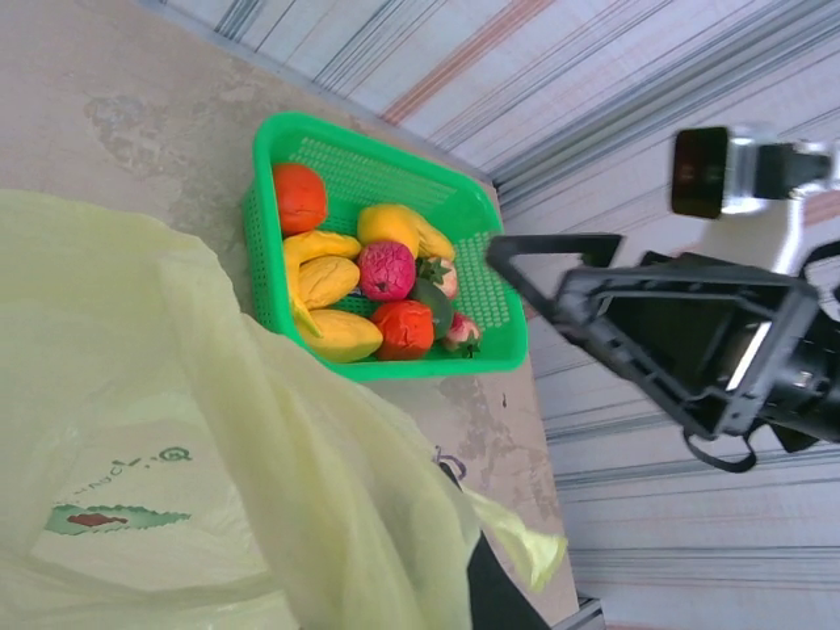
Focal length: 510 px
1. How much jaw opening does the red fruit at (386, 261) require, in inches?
2.5 inches.
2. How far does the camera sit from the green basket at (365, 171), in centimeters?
58.1 centimeters.
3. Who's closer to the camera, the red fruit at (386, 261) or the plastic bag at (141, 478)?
The plastic bag.
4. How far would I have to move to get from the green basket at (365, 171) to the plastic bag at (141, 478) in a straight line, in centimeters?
38.2 centimeters.
